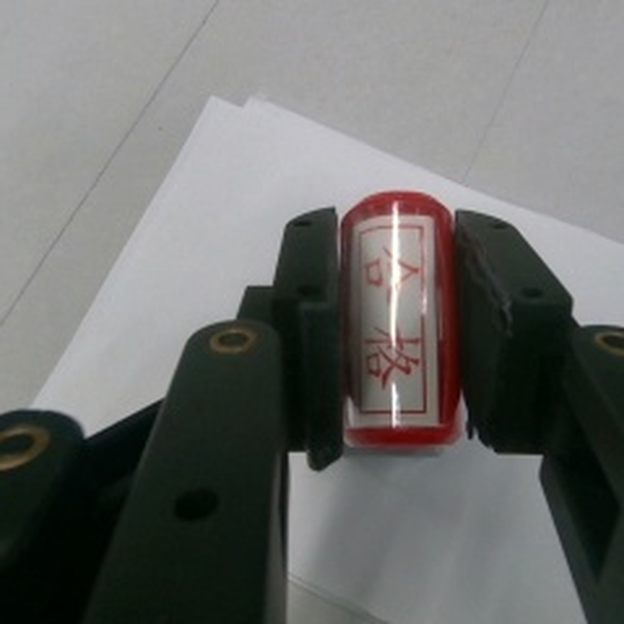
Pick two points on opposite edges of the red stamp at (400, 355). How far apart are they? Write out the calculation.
Actual size ~ 4.7 cm
Edge pixels: (400, 191), (400, 448)
Size in the image = 448 - 191 = 257 px
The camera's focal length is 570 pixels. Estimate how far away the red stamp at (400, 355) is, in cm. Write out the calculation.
Depth = focal length * actual size / size in the image = 570 * 4.7 / 257 = 10.4 cm
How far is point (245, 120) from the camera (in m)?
0.16
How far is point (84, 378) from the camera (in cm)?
13.6
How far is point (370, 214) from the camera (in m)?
0.11
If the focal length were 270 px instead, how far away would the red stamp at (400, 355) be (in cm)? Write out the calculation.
Depth = focal length * actual size / size in the image = 270 * 4.7 / 257 = 4.9 cm
